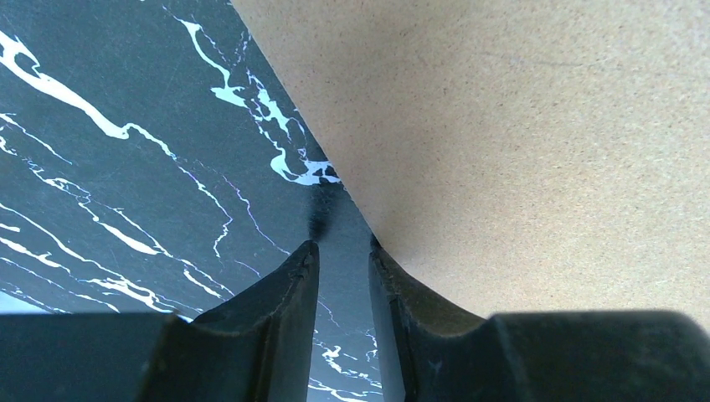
The range offset of the surface at [232, 289] beyond the surface at [42, 139] is 6 centimeters.
From the lens, the surface at [208, 157] is about 12 centimeters away.
From where the picture was taken, the surface at [195, 188] is about 13 centimeters away.
From the camera's viewpoint, the farther of the surface at [283, 380] and the surface at [164, 102] is the surface at [164, 102].
The estimated distance from the surface at [164, 102] to the surface at [695, 255] is 18 centimeters.
Measured from the camera, the surface at [695, 255] is 12 centimeters away.
